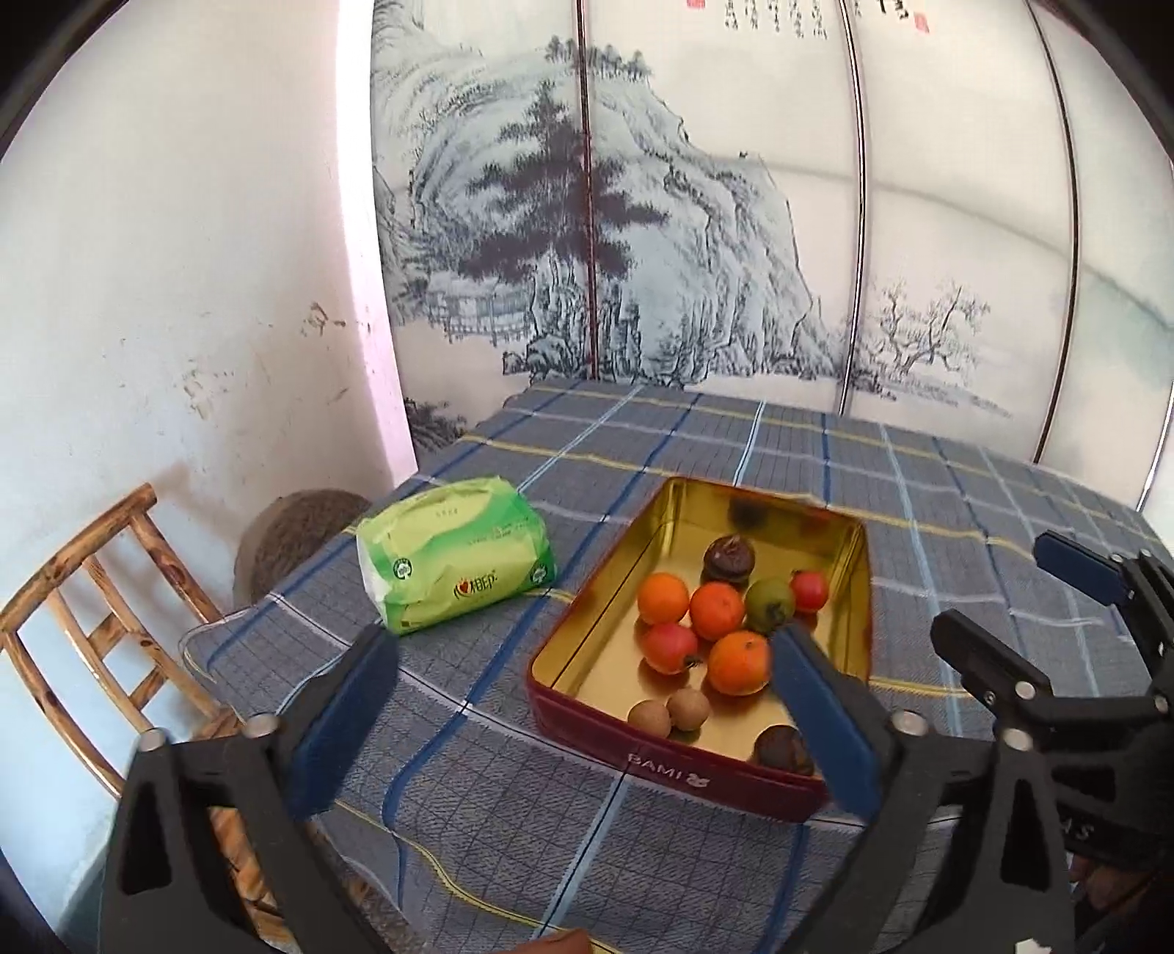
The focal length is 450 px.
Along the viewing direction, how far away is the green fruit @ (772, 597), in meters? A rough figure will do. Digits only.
0.28
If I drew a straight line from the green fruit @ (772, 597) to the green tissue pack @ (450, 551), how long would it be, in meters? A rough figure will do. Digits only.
0.22
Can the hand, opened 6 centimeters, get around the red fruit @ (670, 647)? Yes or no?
Yes.
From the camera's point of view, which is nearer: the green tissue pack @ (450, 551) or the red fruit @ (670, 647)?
red fruit
